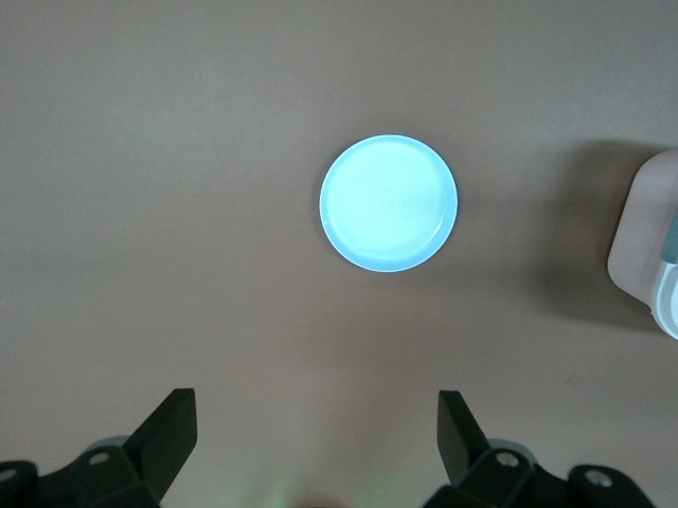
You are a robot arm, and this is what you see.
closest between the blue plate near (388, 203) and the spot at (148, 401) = blue plate near (388, 203)
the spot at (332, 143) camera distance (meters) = 0.554
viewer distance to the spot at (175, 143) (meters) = 0.560
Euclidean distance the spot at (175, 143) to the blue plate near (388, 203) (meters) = 0.304
